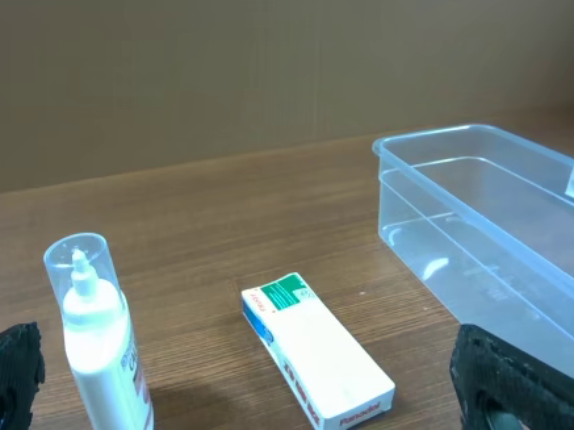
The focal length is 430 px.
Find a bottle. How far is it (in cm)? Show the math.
Pixel: (101, 338)
Edges: (64, 343), (133, 327)
Size in the image = √((133 - 64)² + (343 - 327)²) = 71 px
Physical size ≈ 3.2 cm
Depth = focal length × physical size / size in the image = 430 × 3.2 / 71 = 19.4 cm
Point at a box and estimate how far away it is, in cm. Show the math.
Pixel: (317, 367)
Edges: (281, 371), (347, 331)
Size in the image = √((347 - 281)² + (371 - 331)²) = 77 px
Physical size ≈ 5.2 cm
Depth = focal length × physical size / size in the image = 430 × 5.2 / 77 = 29.0 cm
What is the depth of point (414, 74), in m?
0.66
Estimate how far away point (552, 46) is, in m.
0.71
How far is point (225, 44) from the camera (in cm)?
56.9
